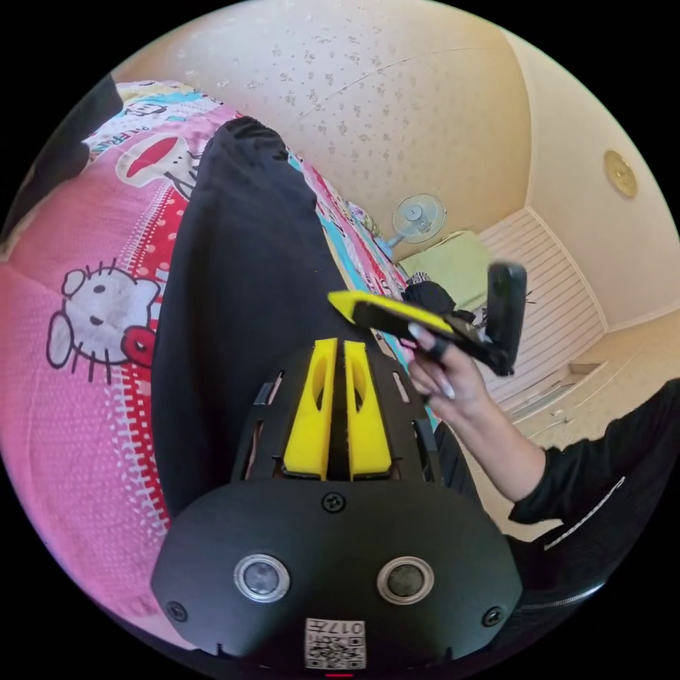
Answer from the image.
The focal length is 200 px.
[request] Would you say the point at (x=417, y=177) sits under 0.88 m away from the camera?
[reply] No.
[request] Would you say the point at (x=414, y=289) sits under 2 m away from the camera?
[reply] Yes.
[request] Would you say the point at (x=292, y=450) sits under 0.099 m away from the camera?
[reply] Yes.
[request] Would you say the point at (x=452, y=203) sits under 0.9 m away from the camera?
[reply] No.
